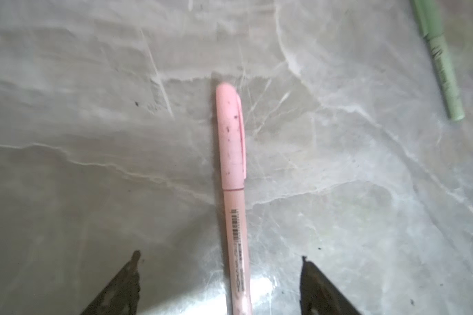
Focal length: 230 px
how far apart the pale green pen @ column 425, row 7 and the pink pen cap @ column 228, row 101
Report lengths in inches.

9.7 in

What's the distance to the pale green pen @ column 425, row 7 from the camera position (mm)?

231 mm

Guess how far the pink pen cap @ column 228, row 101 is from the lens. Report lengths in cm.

13.8 cm

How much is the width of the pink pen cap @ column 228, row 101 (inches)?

0.6 in

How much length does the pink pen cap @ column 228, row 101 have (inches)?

2.3 in

